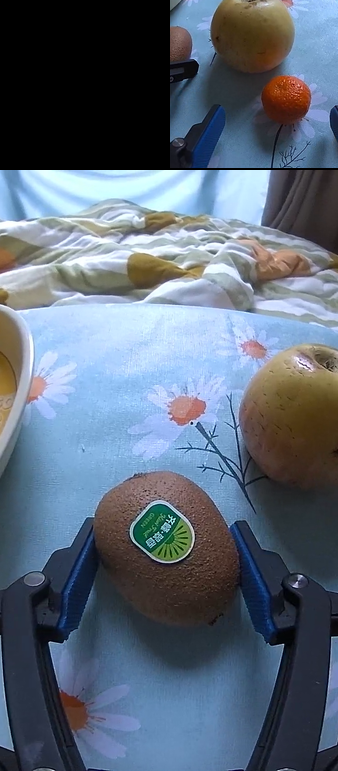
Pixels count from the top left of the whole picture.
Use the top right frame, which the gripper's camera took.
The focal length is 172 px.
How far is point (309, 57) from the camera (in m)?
0.162
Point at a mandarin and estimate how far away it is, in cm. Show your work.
Position in the image: (286, 99)
Edge pixels: (263, 87), (307, 111)
Span in the image = √((307 - 263)² + (111 - 87)²) = 50 px
Actual span ≈ 3.5 cm
Distance from the camera = focal length · actual span / span in the image = 172 · 3.5 / 50 = 12.0 cm
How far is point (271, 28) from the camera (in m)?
0.117
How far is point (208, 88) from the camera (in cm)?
15.1
